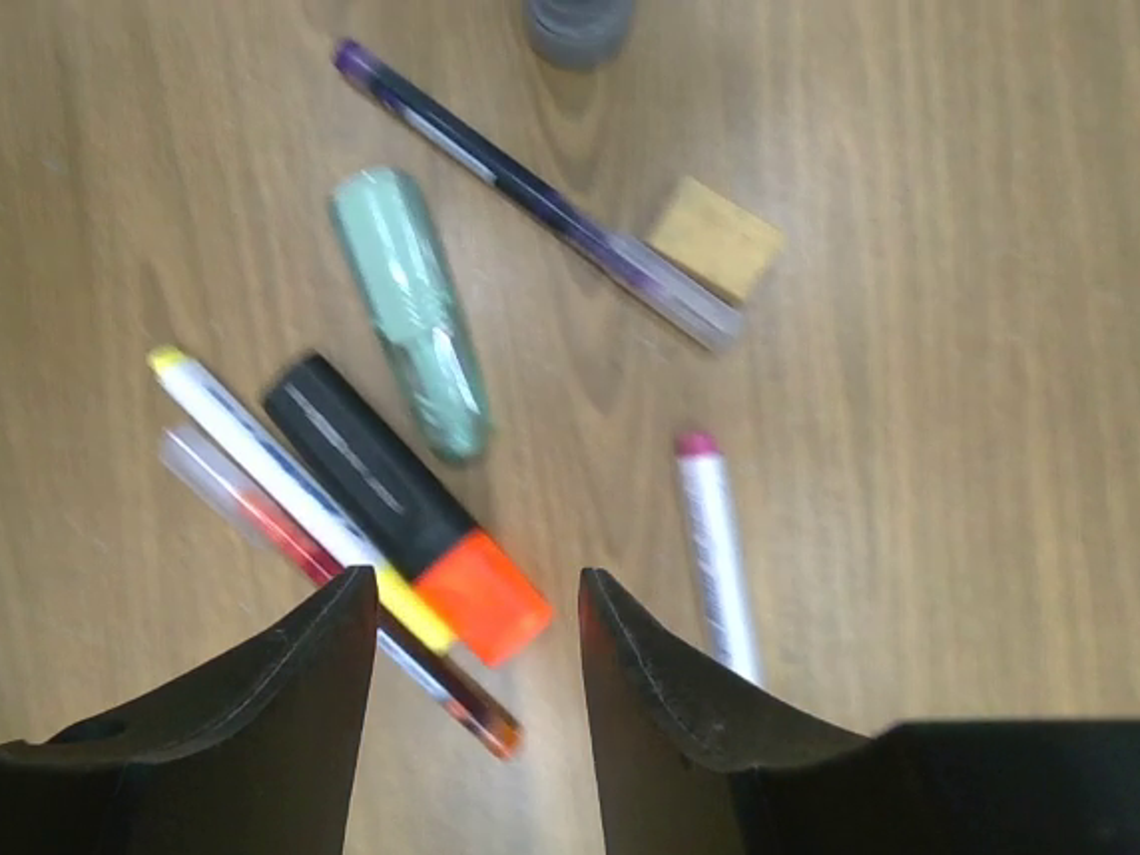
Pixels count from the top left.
Horizontal centring requires the yellow marker at column 196, row 389 to move toward the right.
If the robot picked up the pink marker at column 700, row 463, it would carry it to the yellow marker at column 196, row 389 by moving it to the left in the frame.
direction to move the pale green marker at column 381, row 220 to reach the yellow marker at column 196, row 389, left or right: left
The vertical direction in the picture that takes the pink marker at column 700, row 463 to the pale green marker at column 381, row 220 is up.
Sliding the pale green marker at column 381, row 220 over to the yellow marker at column 196, row 389 would move it in the image in this vertical direction: down.
